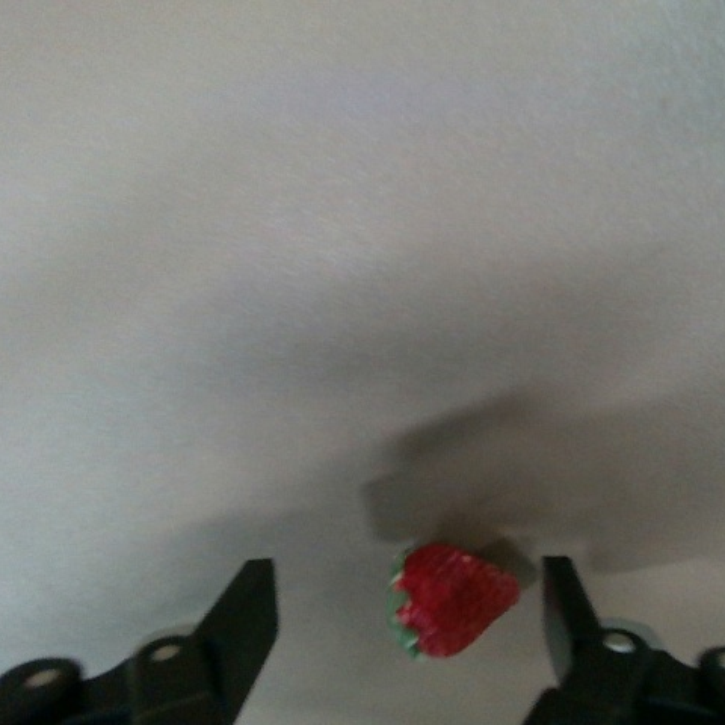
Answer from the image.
**Question:** Tell me the width of the strawberry in the real world. I need it in m. Round it. Leave out the unit.
**Answer:** 0.03

**Question:** Tell me the distance between the camera and the strawberry. I need it in m. Round it. Leave out the unit.
**Answer:** 0.16

